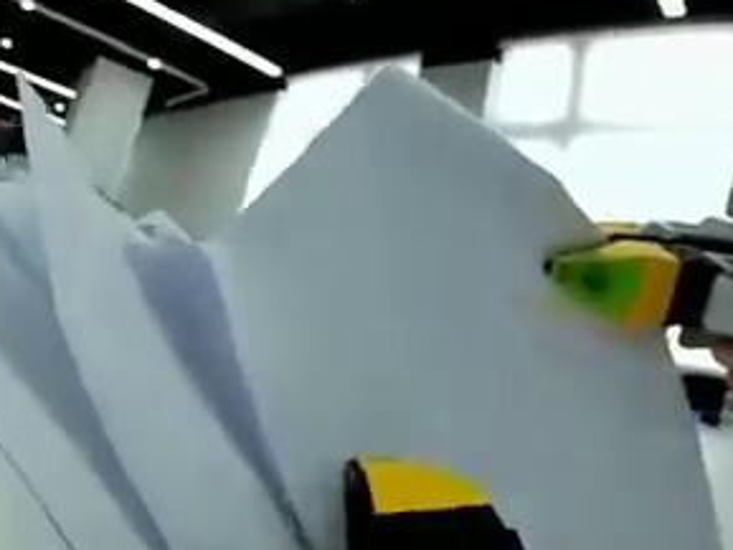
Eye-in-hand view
(1) what depth is pixel (318, 122) at
Report lengths in feet. No need to be exact.
Solution: 14 ft.
(2) what depth is pixel (665, 122) at
Report lengths in feet. No need to be exact.
Solution: 8 ft.
(3) what depth is pixel (675, 198) at
Report lengths in feet. No need to be exact.
Solution: 8 ft.
